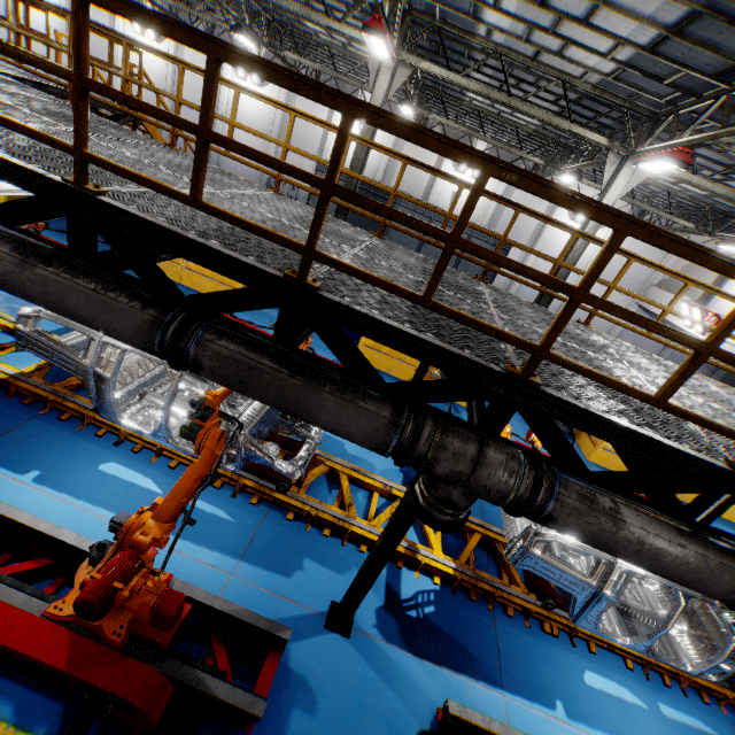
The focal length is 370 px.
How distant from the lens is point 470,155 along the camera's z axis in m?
2.43

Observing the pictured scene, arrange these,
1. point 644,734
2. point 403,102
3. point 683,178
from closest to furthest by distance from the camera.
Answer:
point 644,734, point 683,178, point 403,102

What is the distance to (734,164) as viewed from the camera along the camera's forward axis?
10.3 metres

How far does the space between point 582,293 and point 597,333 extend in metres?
4.38

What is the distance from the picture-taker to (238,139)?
86.8 ft

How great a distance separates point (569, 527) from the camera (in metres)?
2.86

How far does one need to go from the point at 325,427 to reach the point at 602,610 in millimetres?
5483

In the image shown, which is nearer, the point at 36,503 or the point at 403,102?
the point at 36,503

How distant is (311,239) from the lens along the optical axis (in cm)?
285

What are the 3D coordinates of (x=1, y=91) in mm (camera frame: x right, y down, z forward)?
(-5315, -4013, 5340)

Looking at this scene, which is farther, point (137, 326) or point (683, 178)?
point (683, 178)

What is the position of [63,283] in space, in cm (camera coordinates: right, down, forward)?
(-236, -66, 285)

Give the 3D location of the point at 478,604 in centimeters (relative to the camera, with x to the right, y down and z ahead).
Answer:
(179, 383, 593)

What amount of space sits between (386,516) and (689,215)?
77.2ft

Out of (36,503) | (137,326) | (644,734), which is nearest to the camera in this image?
(137,326)

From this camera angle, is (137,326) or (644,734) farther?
(644,734)

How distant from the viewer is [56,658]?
3.29 metres

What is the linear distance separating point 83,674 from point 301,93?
16.7 ft

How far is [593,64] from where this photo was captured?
9148 mm

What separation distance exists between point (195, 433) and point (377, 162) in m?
26.1

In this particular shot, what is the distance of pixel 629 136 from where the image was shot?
1046 cm

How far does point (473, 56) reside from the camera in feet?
38.5

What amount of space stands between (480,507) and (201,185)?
7.68 m
